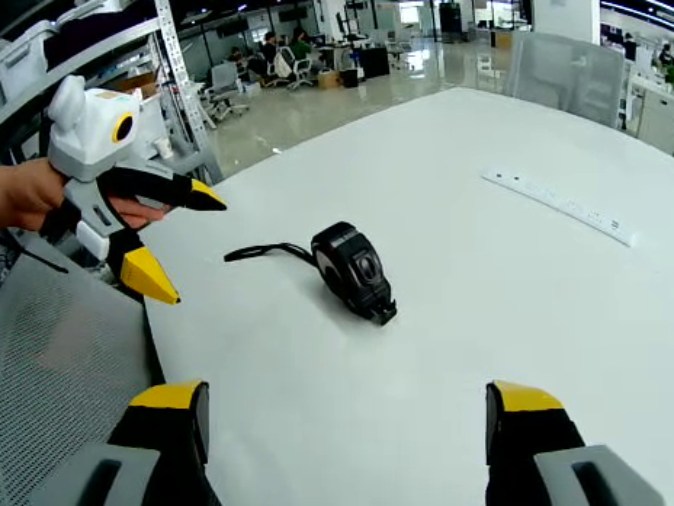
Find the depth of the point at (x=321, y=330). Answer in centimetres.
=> Around 32.4 cm.
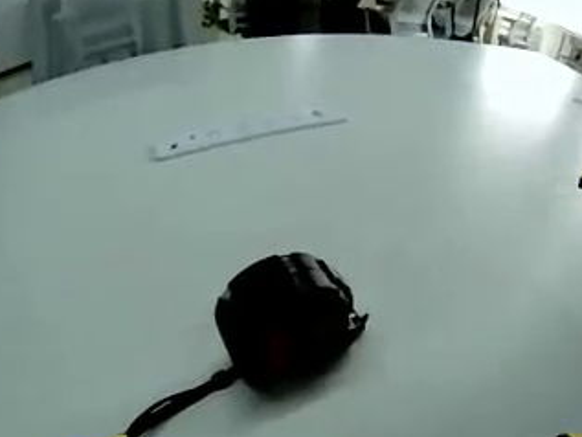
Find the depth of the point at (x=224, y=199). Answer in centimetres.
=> Around 41.2 cm.
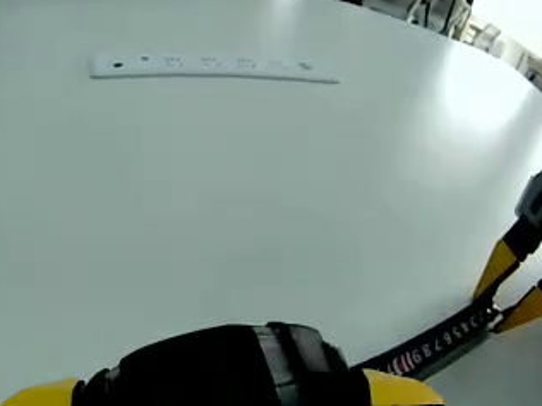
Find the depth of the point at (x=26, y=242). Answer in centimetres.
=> Around 16.8 cm.
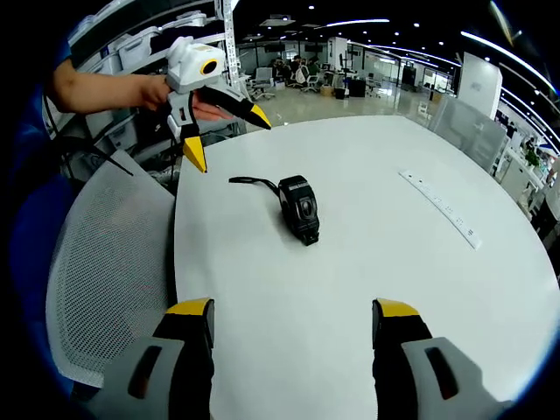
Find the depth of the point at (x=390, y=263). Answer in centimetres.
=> Around 26.5 cm.
